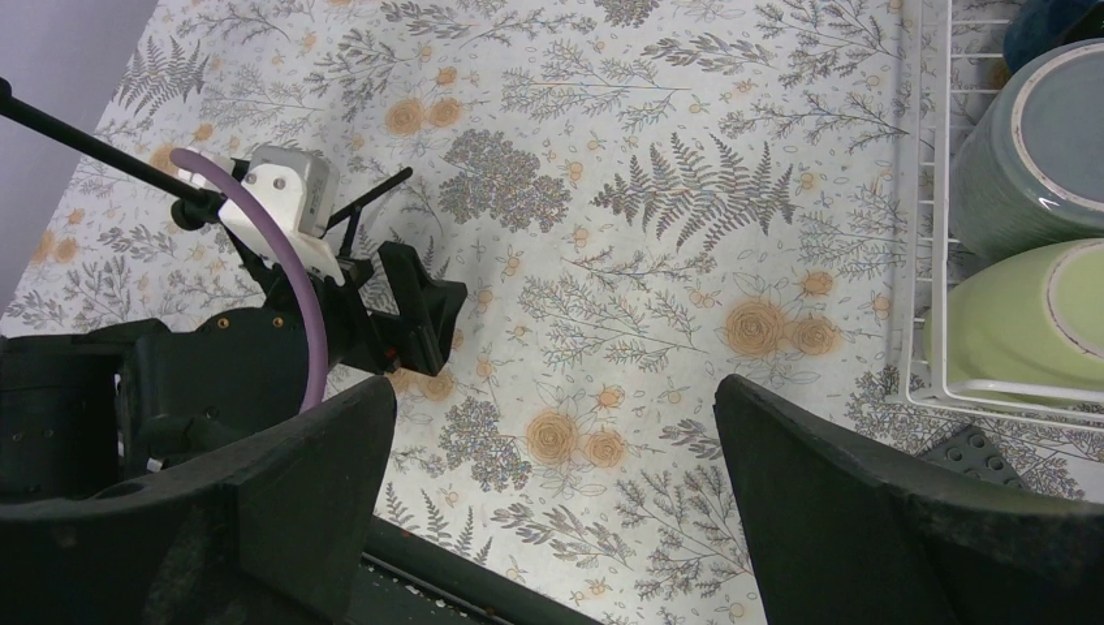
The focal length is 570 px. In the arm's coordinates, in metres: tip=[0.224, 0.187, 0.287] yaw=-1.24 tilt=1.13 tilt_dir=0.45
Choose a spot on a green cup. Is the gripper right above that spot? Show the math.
Green cup: at (1025, 309)
Spot straight below the gripper: (652, 431)
Gap right in the image ≈ 0.182 m
Gap up in the image ≈ 0.045 m
Image right, in the arm's axes = (cos(yaw), sin(yaw)) = (cos(-1.24), sin(-1.24)) = (0.325, -0.946)
Image up, in the arm's axes = (-sin(yaw), cos(yaw)) = (0.946, 0.325)
Move = gap right · image right + gap up · image up = 0.182 · (0.325, -0.946) + 0.045 · (0.946, 0.325) = (0.102, -0.158) m
Goal = tip + move = (0.224, 0.187) + (0.102, -0.158) = (0.326, 0.029) m
Distance to move = √(0.102² + (-0.158)²) = 0.188 m
Lined up (within 0.02 m)? 0.188 ≥ 0.02, so no
